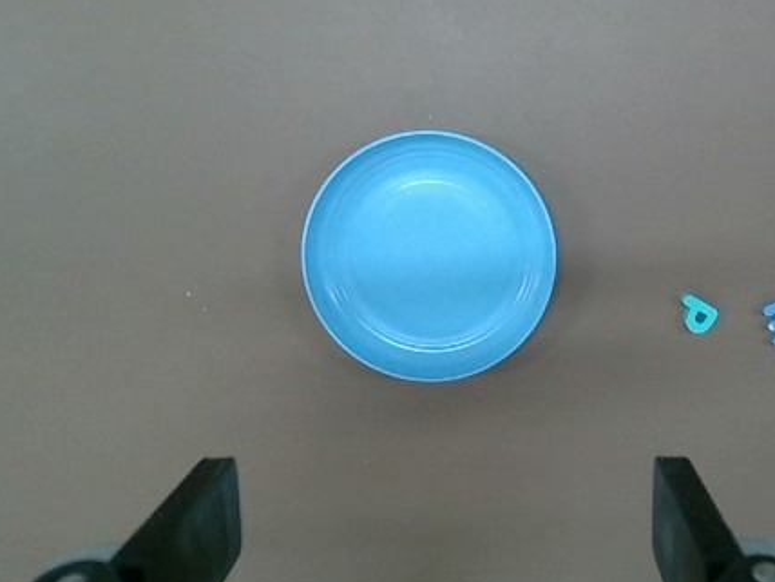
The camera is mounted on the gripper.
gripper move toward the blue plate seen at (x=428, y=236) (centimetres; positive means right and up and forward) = -4.2, +0.4, +40.0
